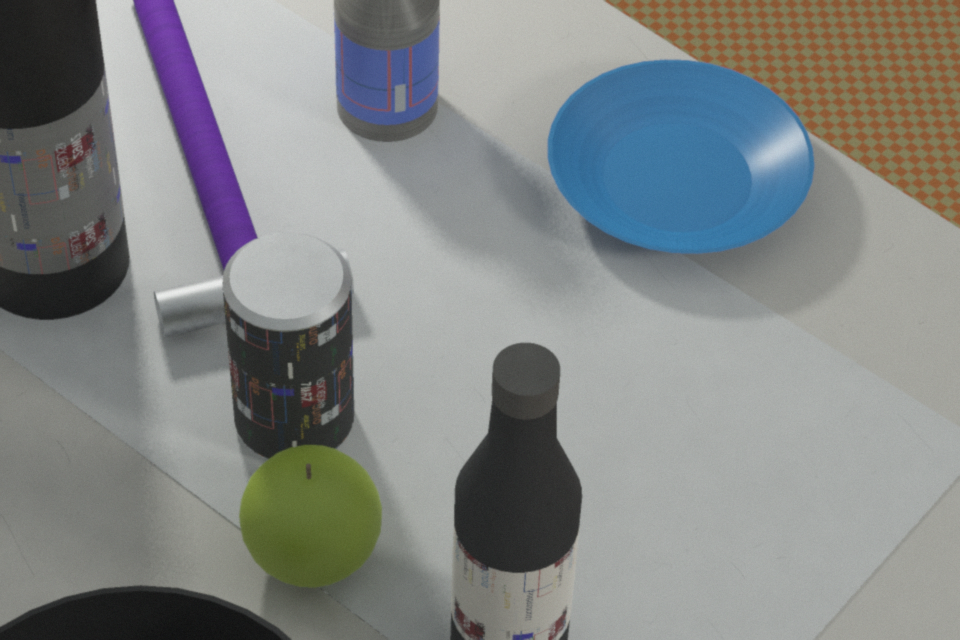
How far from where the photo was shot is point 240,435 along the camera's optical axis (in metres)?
1.307

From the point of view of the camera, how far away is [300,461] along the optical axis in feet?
4.019

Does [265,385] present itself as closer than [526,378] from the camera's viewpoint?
No

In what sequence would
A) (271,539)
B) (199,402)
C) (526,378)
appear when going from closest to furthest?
(526,378) → (271,539) → (199,402)

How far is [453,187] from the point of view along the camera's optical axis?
1439 mm

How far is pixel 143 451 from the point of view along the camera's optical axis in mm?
1309

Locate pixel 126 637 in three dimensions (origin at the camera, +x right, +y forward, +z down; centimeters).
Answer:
(-16.8, 114.4, 15.1)

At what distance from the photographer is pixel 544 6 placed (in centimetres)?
154.3

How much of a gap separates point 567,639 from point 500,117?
39.1cm

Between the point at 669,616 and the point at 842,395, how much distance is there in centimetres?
18.1

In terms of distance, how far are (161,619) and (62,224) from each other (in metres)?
0.272

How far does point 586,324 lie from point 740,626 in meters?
0.215

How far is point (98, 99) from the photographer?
1272mm

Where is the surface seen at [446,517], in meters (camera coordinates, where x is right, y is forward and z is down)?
(-0.018, 1.286, 0.106)

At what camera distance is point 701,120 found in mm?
1472

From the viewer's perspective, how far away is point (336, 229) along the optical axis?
141.5 centimetres

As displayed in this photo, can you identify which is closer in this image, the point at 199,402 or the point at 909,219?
the point at 199,402
